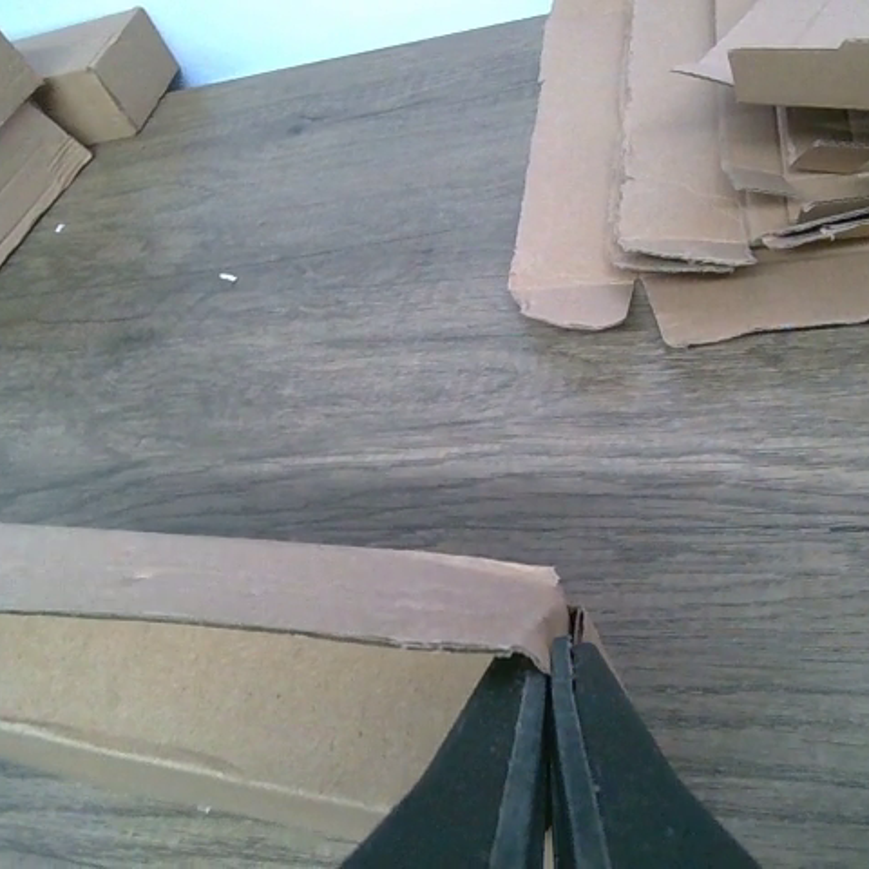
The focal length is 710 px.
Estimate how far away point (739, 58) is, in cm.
25.2
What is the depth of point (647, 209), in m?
0.328
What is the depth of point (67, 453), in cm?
35.0
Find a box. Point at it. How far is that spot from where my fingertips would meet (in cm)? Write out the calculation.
Where the fingertips would meet: at (546, 689), depth ≈ 9.5 cm
Box: at (109, 67), depth ≈ 51.7 cm
Ahead = object depth - fingertip depth = 51.7 - 9.5 = 42.2 cm
Right of the fingertips ≈ -31.6 cm
Down from the fingertips ≈ -30.6 cm
Total distance = √(ahead² + right² + down²) = √(42.2² + (-31.6)² + (-30.6)²) = 61.0 cm
